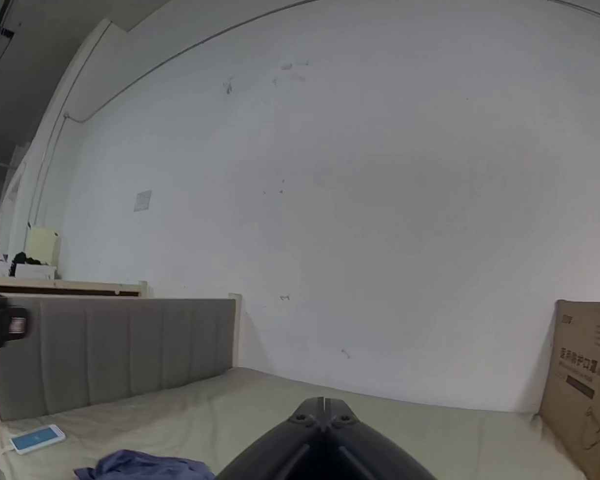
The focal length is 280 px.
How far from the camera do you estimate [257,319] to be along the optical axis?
1370mm

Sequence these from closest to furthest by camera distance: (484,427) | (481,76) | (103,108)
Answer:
1. (484,427)
2. (481,76)
3. (103,108)

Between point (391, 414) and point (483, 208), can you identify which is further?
point (483, 208)

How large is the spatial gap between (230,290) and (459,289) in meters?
1.149

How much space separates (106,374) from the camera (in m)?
0.697

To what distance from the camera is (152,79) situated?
2482 millimetres

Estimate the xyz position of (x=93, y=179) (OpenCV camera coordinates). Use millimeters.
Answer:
(-2358, -782, 2614)

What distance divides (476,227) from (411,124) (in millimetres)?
590

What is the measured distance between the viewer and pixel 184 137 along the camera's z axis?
1.933 m

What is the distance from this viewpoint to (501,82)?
1.070m

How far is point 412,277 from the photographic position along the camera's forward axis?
109.9 centimetres

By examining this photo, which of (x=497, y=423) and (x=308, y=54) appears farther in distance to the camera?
(x=308, y=54)

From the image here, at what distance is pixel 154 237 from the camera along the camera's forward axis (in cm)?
184.9

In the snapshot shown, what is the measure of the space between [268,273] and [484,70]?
1616 millimetres

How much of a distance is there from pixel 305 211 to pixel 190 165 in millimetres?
981

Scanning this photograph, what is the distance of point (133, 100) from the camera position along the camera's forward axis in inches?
101.35

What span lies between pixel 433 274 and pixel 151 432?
1.165m

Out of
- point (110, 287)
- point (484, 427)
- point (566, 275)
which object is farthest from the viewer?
point (110, 287)

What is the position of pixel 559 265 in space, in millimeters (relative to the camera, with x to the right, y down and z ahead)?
(1095, 56, 830)

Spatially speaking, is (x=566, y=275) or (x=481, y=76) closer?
(x=566, y=275)

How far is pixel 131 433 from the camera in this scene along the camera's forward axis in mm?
539

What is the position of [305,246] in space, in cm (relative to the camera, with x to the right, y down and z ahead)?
(2.4, 2.9, 133.9)

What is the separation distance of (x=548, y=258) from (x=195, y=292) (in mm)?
1848
